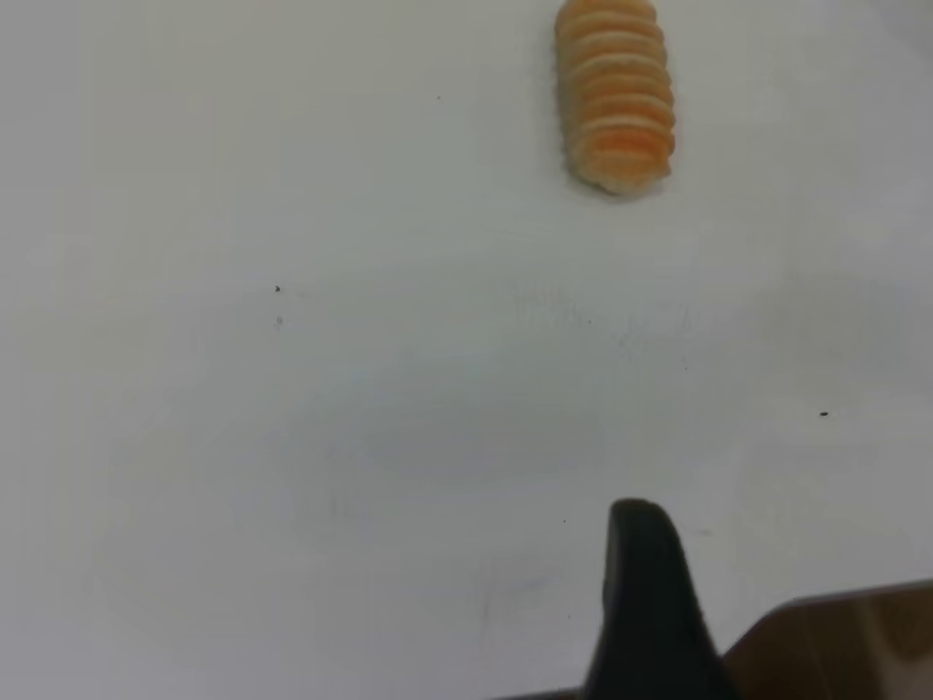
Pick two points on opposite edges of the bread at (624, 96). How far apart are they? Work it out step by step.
True size ≈ 6.9 cm
Endpoints: (557, 100), (672, 94)
Size in the image = √((672 − 557)² + (100 − 94)²) = 115 px
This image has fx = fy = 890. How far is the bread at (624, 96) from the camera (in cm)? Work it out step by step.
Distance = focal length × true size / size in the image = 890 × 6.9 / 115 = 53.4 cm
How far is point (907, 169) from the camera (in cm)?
52.8
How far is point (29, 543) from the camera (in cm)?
44.0
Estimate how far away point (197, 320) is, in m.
0.494
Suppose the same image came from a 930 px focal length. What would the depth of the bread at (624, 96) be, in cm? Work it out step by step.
Distance = focal length × true size / size in the image = 930 × 6.9 / 115 = 55.8 cm
